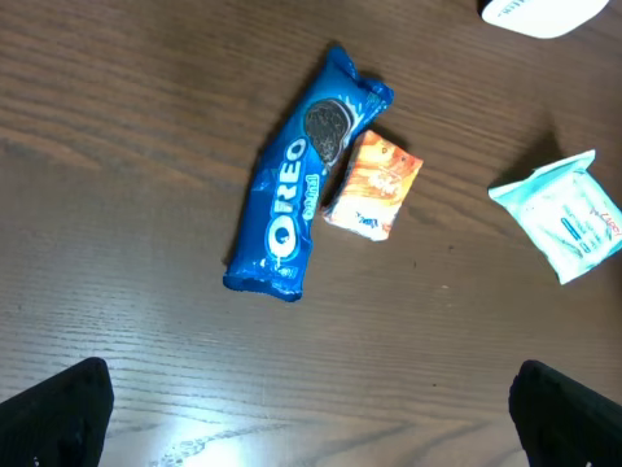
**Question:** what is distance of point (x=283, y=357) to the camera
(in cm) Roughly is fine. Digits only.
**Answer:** 34

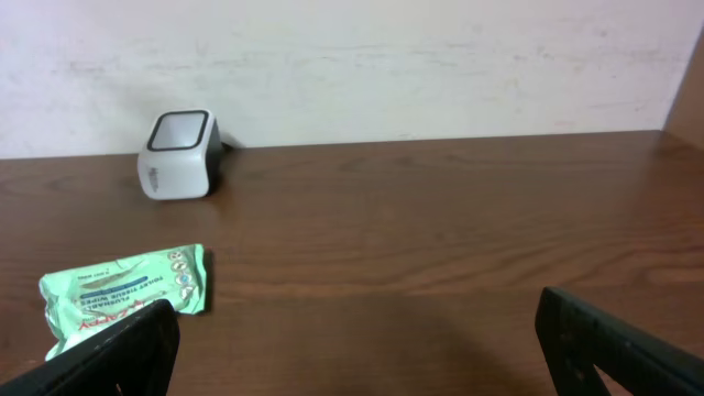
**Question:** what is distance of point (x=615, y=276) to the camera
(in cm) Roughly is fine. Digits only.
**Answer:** 32

